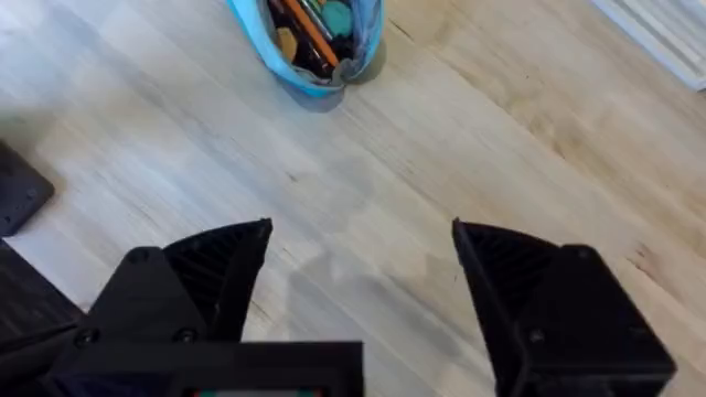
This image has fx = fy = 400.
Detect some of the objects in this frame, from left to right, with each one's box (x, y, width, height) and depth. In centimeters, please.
1. black metal plate: [0, 141, 54, 96], 41.0 cm
2. light blue pencil case: [227, 0, 157, 97], 39.6 cm
3. orange pencil: [284, 0, 55, 67], 42.4 cm

